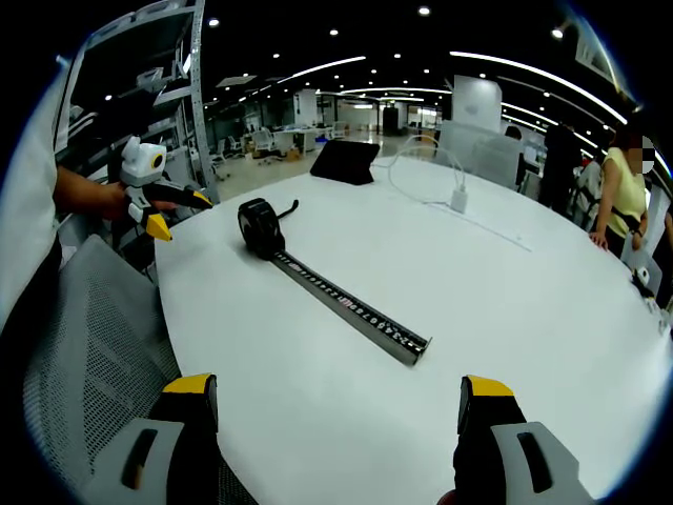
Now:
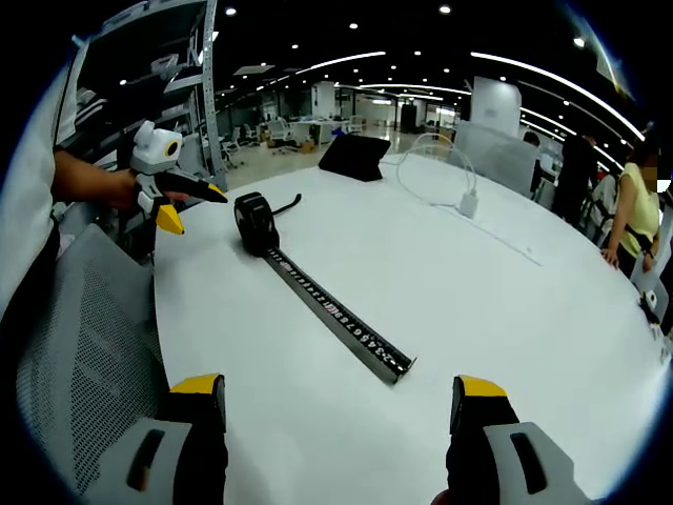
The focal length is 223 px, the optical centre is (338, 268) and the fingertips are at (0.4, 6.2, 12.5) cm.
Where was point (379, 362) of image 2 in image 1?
[397, 345]
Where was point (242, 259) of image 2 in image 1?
[248, 263]
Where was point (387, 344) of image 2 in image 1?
[403, 329]
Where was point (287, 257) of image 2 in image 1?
[295, 258]
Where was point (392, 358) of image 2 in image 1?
[409, 341]
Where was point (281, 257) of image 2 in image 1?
[289, 259]
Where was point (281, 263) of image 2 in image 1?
[289, 265]
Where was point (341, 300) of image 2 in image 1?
[353, 293]
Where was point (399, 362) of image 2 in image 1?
[416, 343]
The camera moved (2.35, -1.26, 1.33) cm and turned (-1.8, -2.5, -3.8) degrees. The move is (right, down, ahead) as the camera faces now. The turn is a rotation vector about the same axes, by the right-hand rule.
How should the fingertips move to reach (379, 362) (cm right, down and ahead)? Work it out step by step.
In image 1: (397, 345)
Lens distortion: small
Corrected for the turn = (397, 345) rotated by (1.8, 2.5, 3.8) degrees = (402, 342)
Disparity in x = 402 - 379 = 23 px
Pixels from centre = 402 - 338 = 64 px
Depth = (focal length × move right - pixels from centre × move ahead) / disparity = (223 × 2.35 - 64 × 1.33) / 23 = (524.05 - 85.12) / 23 = 438.93 / 23 = 19.1 cm
Right of the camera ≈ 3.7 cm
Down from the camera ≈ 8.6 cm
Offset = (right, down, depth) - fingertips = (3.7, 8.6, 19.1) - (0.4, 6.2, 12.5) = (3.3, 2.4, 6.6) cm
If I closed now, would that point be between the fingertips? no
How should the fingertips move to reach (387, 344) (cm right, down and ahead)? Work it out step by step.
In image 1: (403, 329)
Lens distortion: small
Corrected for the turn = (403, 329) rotated by (1.8, 2.5, 3.8) degrees = (409, 327)
Disparity in x = 409 - 387 = 22 px
Pixels from centre = 409 - 338 = 71 px
Depth = (focal length × move right - pixels from centre × move ahead) / disparity = (223 × 2.35 - 71 × 1.33) / 22 = (524.05 - 94.43) / 22 = 429.62 / 22 = 19.5 cm
Right of the camera ≈ 4.5 cm
Down from the camera ≈ 7.0 cm
Offset = (right, down, depth) - fingertips = (4.5, 7.0, 19.5) - (0.4, 6.2, 12.5) = (4.1, 0.8, 7.0) cm
If I closed now, would that point be between the fingertips? no
